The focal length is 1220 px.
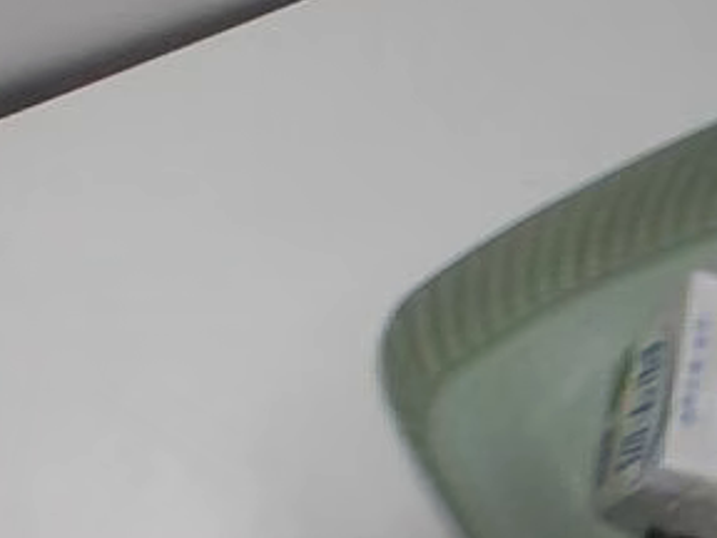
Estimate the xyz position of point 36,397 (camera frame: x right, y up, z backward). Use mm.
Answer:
(-128, -51, -476)

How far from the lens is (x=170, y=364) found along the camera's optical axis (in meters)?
0.481

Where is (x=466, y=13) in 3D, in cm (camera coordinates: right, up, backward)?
(4.6, 11.1, -54.1)

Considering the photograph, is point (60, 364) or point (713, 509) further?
point (60, 364)

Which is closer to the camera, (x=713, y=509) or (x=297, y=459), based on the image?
(x=713, y=509)

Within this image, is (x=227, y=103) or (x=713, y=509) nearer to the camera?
(x=713, y=509)

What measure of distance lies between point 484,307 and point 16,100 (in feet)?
0.804

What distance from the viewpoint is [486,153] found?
51.6 centimetres

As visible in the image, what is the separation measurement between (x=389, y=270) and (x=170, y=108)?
0.120 metres

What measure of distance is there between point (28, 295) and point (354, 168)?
0.145 metres

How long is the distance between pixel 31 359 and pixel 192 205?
3.64 inches

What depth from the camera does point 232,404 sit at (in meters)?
0.476

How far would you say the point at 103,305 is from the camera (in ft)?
1.608

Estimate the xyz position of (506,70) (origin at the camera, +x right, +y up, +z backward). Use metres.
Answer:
(0.062, 0.084, -0.531)

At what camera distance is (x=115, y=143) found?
517 mm

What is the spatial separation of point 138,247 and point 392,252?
105mm

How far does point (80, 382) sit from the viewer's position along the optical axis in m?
0.478

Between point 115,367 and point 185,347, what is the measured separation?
29mm

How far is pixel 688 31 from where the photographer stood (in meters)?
0.538

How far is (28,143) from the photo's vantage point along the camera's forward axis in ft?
1.692

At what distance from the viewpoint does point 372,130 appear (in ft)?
1.705
